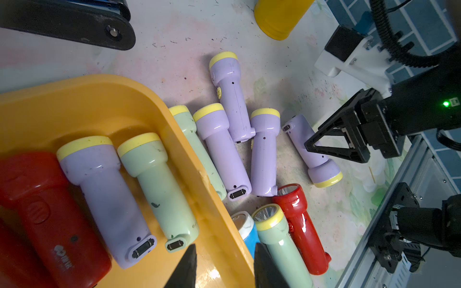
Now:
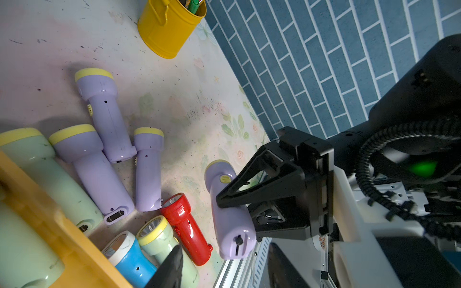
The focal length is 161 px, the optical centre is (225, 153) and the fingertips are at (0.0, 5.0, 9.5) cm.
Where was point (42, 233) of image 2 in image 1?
[185, 195]
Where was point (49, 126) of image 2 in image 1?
[191, 107]
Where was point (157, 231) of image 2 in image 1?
[274, 219]
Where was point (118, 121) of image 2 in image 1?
[242, 101]
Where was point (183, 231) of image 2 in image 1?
[297, 227]
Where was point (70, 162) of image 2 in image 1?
[205, 137]
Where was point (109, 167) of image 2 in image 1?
[233, 145]
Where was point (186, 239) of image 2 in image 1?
[301, 238]
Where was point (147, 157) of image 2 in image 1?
[264, 139]
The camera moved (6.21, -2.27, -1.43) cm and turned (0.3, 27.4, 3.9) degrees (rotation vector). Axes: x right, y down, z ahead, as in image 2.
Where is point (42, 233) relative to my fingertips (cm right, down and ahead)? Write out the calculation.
In image 1: (185, 195)
Lens distortion: small
Corrected for the turn = (185, 195) rotated by (-0.3, -27.4, -3.9) degrees = (88, 215)
Disparity in x = 88 - 42 = 46 px
Pixels from centre = 88 - 225 = -137 px
Depth = (focal length * move right - pixels from centre * move ahead) / disparity = (161 * 6.21 - (-137) * (-1.43)) / 46 = (999.81 - 195.91) / 46 = 803.9 / 46 = 17.5 cm
Right of the camera ~ -20.0 cm
Down from the camera ~ 8.0 cm
Offset = (right, down, depth) - fingertips = (-20.0, 8.0, 17.5) - (0.0, 5.0, 9.5) = (-20.0, 3.0, 8.0) cm
Between the fingers? no
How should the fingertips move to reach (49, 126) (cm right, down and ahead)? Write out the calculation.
In image 1: (191, 107)
Lens distortion: small
Corrected for the turn = (191, 107) rotated by (-0.3, -27.4, -3.9) degrees = (89, 102)
Disparity in x = 89 - 49 = 40 px
Pixels from centre = 89 - 225 = -136 px
Depth = (focal length * move right - pixels from centre * move ahead) / disparity = (161 * 6.21 - (-136) * (-1.43)) / 40 = (999.81 - 194.48) / 40 = 805.33 / 40 = 20.1 cm
Right of the camera = (x - centre x) * depth / focal length = (49 - 225) * 20.1 / 161 = -22.0 cm
Down from the camera = (y - centre y) * depth / focal length = (126 - 153) * 20.1 / 161 = -3.4 cm
Offset = (right, down, depth) - fingertips = (-22.0, -3.4, 20.1) - (0.0, 5.0, 9.5) = (-22.0, -8.4, 10.6) cm
Between the fingers? no
